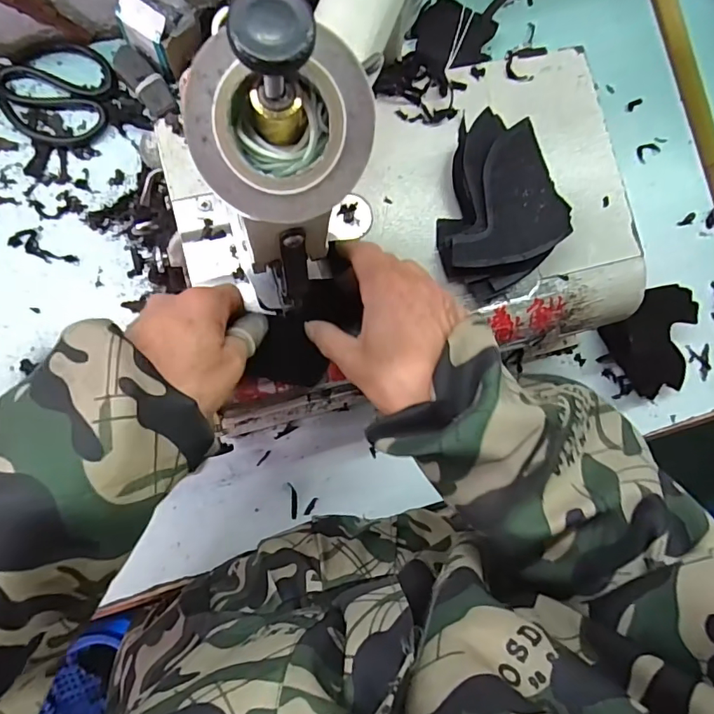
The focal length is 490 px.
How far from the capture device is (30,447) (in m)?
0.212

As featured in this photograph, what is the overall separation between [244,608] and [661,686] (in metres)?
0.257

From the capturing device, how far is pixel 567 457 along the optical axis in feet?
0.915

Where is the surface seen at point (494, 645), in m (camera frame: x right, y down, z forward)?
(0.055, 0.116, 0.199)

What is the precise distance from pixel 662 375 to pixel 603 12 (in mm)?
423

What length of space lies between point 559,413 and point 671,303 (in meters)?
0.331

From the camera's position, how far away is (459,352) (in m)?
0.270

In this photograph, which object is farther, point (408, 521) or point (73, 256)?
point (73, 256)

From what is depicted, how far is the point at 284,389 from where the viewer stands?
35.6 cm

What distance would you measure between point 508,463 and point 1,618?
237mm

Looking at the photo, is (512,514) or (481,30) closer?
(512,514)

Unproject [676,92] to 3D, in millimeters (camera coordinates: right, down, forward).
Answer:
(372, -307, 575)

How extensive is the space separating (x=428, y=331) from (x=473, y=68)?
0.242 metres

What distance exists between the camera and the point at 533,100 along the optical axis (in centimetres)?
39.1

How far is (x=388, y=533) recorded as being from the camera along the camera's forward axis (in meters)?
0.403

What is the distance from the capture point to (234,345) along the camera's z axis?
0.291m

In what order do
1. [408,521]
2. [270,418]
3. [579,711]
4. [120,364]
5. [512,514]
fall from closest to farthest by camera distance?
[579,711]
[120,364]
[512,514]
[408,521]
[270,418]

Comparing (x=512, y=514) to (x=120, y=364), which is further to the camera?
(x=512, y=514)

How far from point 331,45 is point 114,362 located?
0.531 ft

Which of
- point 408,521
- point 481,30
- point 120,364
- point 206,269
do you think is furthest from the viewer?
point 481,30

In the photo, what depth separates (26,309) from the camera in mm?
469

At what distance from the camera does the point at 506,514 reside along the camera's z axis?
0.836 feet

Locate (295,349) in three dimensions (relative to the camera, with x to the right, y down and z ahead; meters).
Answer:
(-0.043, -0.006, 0.349)
